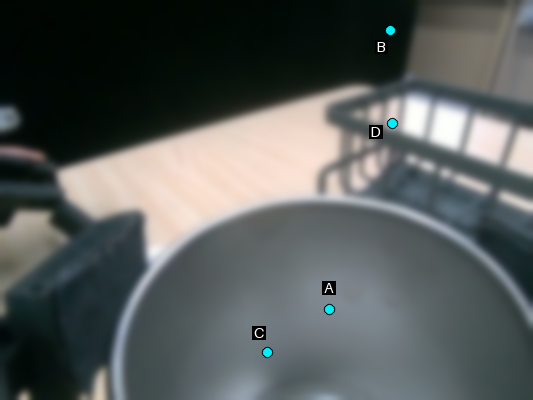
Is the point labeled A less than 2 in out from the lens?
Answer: nope
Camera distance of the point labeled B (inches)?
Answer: 52.1 in
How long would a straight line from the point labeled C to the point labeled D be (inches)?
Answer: 16.1 in
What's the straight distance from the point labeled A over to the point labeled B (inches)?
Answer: 57.4 in
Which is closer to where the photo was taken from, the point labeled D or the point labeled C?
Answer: the point labeled C
